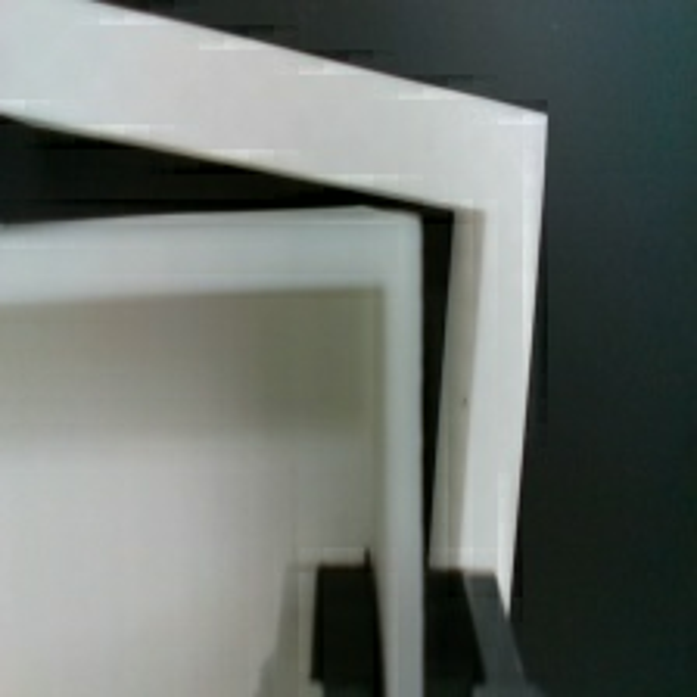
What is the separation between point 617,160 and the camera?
202 millimetres

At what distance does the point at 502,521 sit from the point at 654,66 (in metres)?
0.12

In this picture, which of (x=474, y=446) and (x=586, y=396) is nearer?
(x=474, y=446)

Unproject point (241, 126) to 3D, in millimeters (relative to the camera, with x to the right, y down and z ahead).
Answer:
(-34, -37, 148)

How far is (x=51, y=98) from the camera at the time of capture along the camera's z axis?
13.9 cm

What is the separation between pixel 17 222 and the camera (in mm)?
168

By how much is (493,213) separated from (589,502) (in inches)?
3.81

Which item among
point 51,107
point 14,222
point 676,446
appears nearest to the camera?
point 51,107

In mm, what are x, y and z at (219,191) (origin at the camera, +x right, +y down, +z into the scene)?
(-48, -31, 177)

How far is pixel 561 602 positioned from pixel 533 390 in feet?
0.18

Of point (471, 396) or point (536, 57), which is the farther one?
point (536, 57)

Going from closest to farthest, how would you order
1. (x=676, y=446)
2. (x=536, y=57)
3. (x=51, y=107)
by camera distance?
(x=51, y=107) → (x=536, y=57) → (x=676, y=446)

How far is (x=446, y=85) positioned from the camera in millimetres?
188

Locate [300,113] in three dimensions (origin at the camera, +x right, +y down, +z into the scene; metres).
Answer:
(-0.016, -0.040, 0.151)

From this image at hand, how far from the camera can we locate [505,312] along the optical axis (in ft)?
0.55

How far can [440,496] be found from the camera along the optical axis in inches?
7.75

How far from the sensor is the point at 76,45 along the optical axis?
139 mm

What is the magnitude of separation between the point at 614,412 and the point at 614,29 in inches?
3.49

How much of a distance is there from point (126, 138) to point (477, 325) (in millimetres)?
115

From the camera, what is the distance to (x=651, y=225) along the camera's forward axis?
207 mm

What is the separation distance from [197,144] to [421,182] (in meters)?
0.07

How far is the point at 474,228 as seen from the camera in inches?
6.52
